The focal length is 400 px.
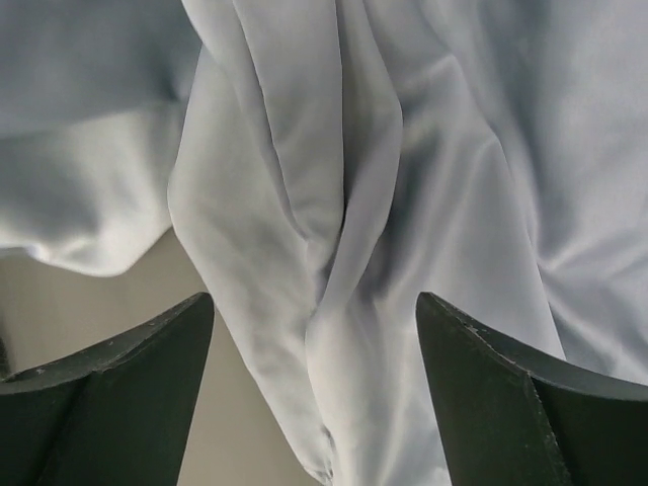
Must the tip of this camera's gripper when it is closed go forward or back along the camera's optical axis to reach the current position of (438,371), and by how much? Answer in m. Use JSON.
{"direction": "back", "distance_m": 0.027}

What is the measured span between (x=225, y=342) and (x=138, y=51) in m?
0.155

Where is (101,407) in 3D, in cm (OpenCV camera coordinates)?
(-4.1, 3.0, 7.2)

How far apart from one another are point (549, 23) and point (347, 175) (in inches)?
3.59

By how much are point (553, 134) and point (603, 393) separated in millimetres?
122

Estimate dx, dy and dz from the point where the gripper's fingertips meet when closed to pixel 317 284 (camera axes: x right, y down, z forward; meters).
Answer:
(0.001, -0.003, 0.031)

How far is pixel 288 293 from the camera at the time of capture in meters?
0.189

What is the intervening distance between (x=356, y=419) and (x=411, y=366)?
39mm

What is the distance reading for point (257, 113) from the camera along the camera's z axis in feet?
0.497

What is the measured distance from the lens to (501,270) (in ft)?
0.547

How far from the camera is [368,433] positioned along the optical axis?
0.202 m

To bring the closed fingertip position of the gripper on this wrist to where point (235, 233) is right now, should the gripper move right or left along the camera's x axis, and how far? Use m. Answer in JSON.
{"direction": "left", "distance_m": 0.035}

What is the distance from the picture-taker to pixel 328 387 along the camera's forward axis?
191 millimetres

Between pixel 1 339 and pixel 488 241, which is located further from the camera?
pixel 1 339

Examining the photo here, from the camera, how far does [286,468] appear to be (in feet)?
0.810

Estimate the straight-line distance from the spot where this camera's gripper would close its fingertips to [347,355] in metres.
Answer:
0.051

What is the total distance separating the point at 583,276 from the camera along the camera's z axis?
0.163 metres

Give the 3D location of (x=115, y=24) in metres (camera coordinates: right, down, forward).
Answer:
(-0.091, -0.097, 0.172)

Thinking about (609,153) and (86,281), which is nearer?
(609,153)

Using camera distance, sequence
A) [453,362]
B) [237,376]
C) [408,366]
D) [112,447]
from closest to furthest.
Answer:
[112,447] → [453,362] → [408,366] → [237,376]

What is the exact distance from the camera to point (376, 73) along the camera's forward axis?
15.0 cm

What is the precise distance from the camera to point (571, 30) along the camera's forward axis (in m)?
0.141

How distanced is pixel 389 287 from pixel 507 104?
0.089 metres

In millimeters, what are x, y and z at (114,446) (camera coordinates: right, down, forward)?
(-41, 39, 77)

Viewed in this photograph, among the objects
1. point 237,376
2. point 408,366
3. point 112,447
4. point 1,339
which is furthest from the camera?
point 1,339

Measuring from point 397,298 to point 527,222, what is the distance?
63 millimetres

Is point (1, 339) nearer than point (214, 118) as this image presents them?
No
